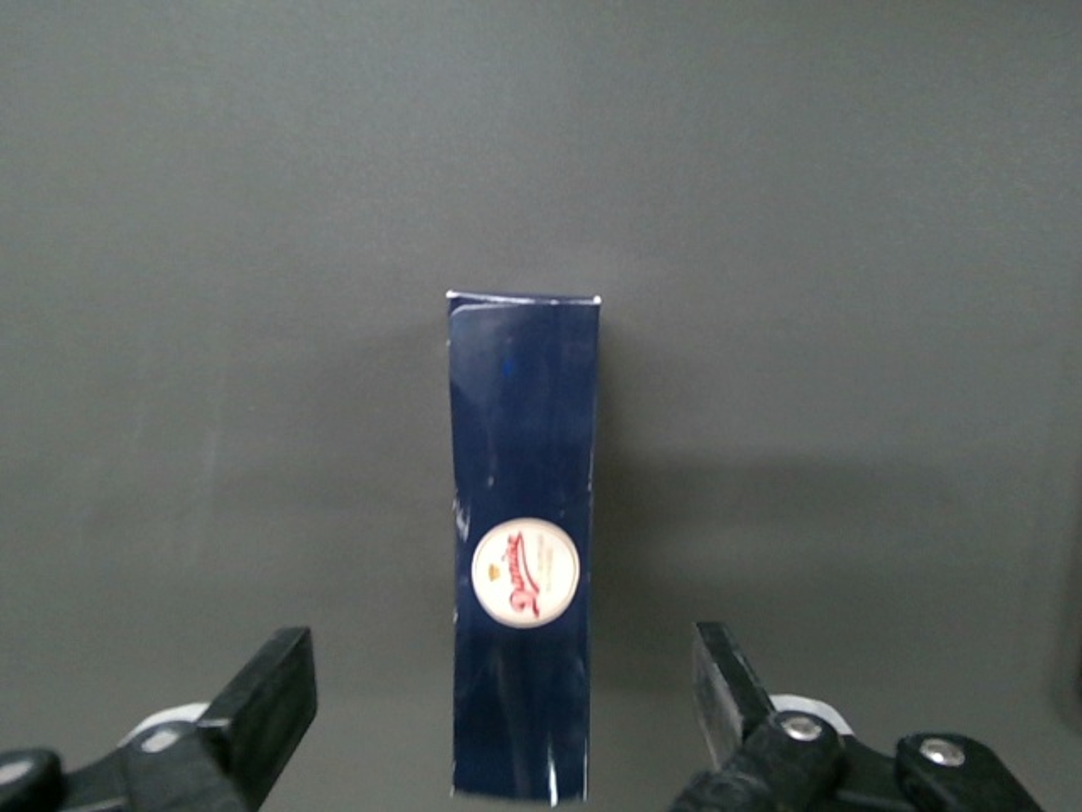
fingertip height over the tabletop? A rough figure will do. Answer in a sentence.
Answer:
The fingertips are 15cm off the tabletop.
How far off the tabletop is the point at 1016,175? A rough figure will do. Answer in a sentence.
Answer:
Relative to the tabletop, the height of the point at 1016,175 is 0cm.
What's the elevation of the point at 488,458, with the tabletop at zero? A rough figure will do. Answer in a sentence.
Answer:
The point at 488,458 is 12cm above the tabletop.
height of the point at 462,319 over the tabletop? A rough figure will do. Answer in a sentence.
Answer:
Relative to the tabletop, the height of the point at 462,319 is 12cm.
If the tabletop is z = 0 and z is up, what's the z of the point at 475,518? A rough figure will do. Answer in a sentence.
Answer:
Measured up from the tabletop, the point at 475,518 is at 12cm.
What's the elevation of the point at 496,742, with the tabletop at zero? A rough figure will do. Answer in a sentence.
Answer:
Relative to the tabletop, the height of the point at 496,742 is 12cm.
